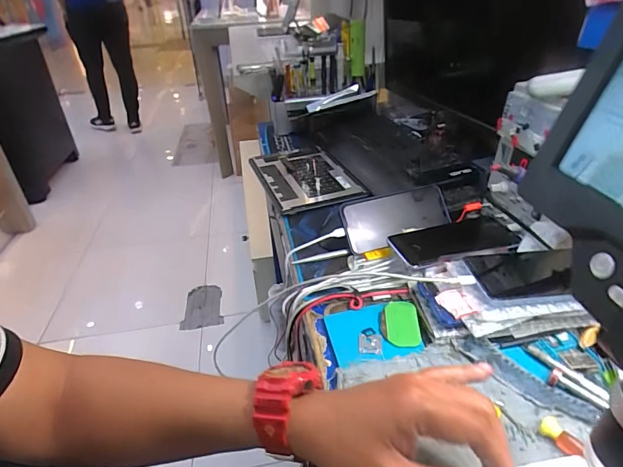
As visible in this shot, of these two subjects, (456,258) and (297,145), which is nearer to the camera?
(456,258)

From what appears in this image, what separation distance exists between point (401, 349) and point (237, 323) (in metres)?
1.28

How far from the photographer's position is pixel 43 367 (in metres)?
0.34

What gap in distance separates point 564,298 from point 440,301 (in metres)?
0.12

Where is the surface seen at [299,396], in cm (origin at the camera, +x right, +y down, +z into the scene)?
(-0.9, 12.4, 30.5)

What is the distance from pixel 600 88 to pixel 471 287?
29.2 centimetres

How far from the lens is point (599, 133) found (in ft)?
0.55

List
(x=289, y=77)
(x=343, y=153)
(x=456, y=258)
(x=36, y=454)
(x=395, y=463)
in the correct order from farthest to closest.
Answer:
(x=289, y=77) > (x=343, y=153) > (x=456, y=258) > (x=36, y=454) > (x=395, y=463)

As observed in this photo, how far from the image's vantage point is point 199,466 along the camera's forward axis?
3.587 ft

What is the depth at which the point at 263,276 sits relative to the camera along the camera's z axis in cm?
145.4

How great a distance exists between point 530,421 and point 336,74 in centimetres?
107.2

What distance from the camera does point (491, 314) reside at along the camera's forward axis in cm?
40.8

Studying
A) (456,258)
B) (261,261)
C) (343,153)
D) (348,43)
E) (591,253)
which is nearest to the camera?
(591,253)

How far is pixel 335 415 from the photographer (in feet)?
0.92

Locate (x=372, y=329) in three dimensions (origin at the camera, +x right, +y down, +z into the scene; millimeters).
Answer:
(68, 106, 444)

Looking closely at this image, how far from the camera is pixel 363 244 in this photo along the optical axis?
565 millimetres

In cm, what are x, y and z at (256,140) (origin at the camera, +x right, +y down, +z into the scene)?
(-33.9, -57.7, 247.8)

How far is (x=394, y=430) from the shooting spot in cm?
25.7

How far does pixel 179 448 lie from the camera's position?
0.33 m

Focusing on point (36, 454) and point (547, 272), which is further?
point (547, 272)

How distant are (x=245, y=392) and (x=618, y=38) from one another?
31.1 cm

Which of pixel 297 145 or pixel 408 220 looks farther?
pixel 297 145

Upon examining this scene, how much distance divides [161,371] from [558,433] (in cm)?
34.0
